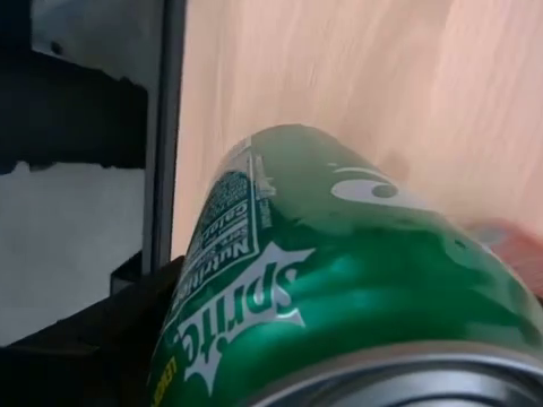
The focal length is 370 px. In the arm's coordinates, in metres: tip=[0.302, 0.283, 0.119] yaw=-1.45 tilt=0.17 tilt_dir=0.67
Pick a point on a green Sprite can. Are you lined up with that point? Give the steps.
Green Sprite can: pixel (351, 295)
Where the gripper would land: (314, 210)
Gap right in the picture ≈ 0.005 m
Gap up in the picture ≈ 0.019 m, ignoring height (the point only appears below the landing spot because of the viewpoint)
Picture right, in the arm's axes = (cos(yaw), sin(yaw)) = (cos(-1.45), sin(-1.45)) = (0.121, -0.993)
Picture up, in the arm's axes = (-sin(yaw), cos(yaw)) = (0.993, 0.121)
Move = gap right · picture right + gap up · picture up = 0.005 · (0.121, -0.993) + 0.019 · (0.993, 0.121) = (0.019, -0.003) m
Goal = tip + move = (0.302, 0.283) + (0.019, -0.003) = (0.321, 0.280) m
Distance to move = √(0.019² + (-0.003)²) = 0.019 m
Lined up (within 0.02 m)? 0.019 < 0.02, so yes
